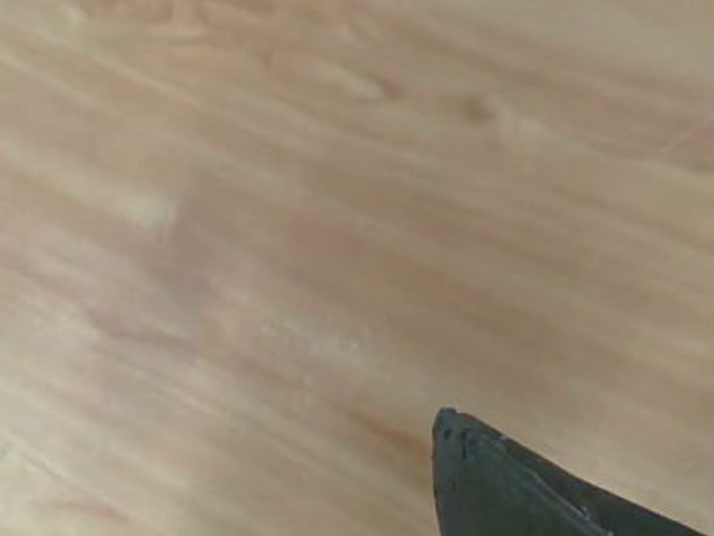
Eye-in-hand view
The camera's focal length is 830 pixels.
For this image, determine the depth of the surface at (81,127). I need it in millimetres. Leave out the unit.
300
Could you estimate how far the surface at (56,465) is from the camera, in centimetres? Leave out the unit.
28.8
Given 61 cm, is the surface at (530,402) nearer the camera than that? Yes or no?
Yes
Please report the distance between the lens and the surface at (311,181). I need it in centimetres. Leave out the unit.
29.2
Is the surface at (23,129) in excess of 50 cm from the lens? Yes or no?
No
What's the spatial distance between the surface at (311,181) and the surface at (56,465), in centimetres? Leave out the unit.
14.0
